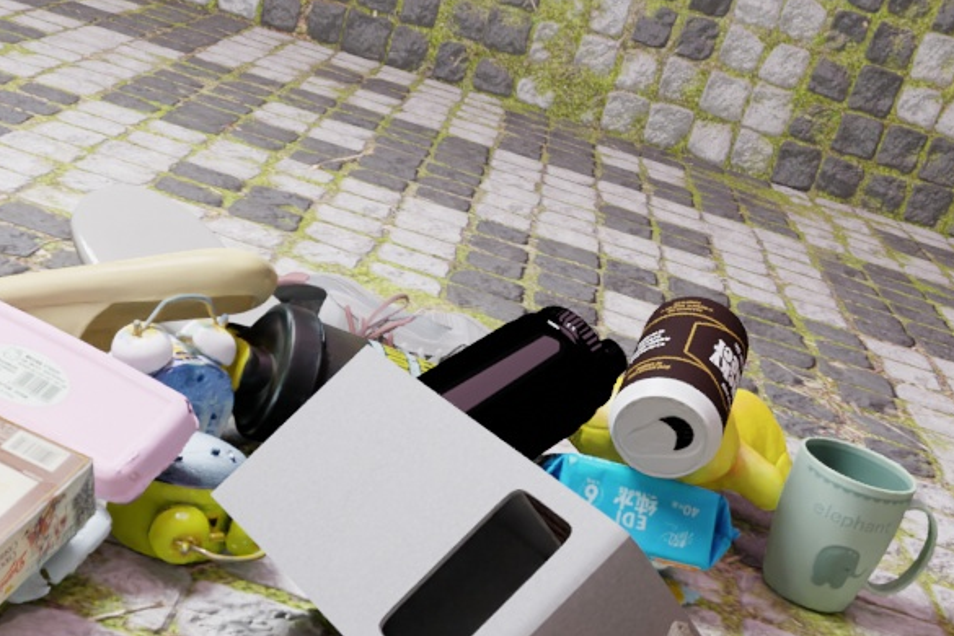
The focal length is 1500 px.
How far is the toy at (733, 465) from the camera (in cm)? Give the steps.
Edge pixels: (585, 423), (785, 485)
True span: about 15.3 cm
Span in pixels = sqrt((785 - 585)^2 + (485 - 423)^2) = 209 px
Distance from the camera = focal length * true span / span in pixels = 1500 * 15.3 / 209 = 109.8 cm
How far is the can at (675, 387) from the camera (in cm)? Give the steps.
Edge pixels: (723, 305), (641, 472)
True span: about 12.1 cm
Span in pixels = sqrt((723 - 641)^2 + (472 - 305)^2) = 186 px
Distance from the camera = focal length * true span / span in pixels = 1500 * 12.1 / 186 = 97.6 cm
